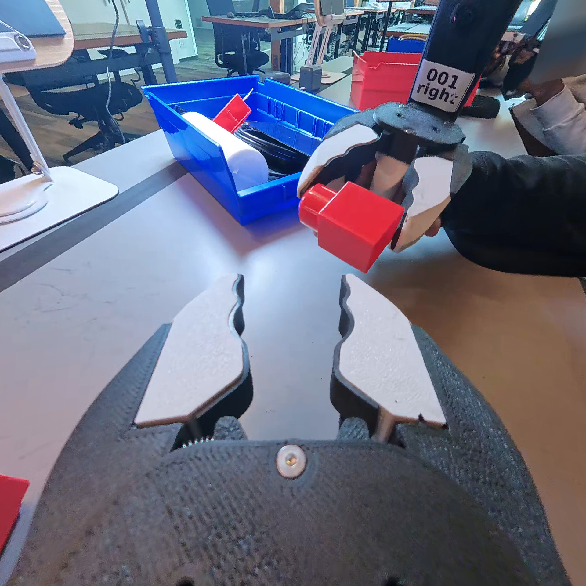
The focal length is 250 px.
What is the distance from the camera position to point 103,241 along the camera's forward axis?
30.5cm

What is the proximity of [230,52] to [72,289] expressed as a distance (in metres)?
3.892

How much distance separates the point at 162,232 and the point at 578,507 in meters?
0.440

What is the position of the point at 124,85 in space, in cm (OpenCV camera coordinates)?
(-116.5, -143.6, 169.8)

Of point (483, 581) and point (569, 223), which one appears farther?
point (569, 223)

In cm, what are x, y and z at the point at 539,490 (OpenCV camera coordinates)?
(16.0, 12.8, 15.9)

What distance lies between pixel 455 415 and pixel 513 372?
8.35 inches

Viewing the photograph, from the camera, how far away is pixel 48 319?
23.0cm

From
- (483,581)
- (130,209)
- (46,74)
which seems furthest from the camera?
(46,74)

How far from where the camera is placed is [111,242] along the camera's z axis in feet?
0.992

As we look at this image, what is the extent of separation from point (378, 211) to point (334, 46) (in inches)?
242.09

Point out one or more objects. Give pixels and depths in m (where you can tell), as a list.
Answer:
- blue bin (203,164)
- grey counter (133,285): 0.261 m
- red block (352,222): 0.135 m
- white roll (231,149): 0.312 m

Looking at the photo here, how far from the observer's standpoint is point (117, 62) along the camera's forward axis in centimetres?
138.2

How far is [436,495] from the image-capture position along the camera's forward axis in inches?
1.79

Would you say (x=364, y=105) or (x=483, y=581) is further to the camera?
(x=364, y=105)

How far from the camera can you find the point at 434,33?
168 mm

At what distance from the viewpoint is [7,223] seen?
314 millimetres

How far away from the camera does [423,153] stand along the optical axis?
187mm
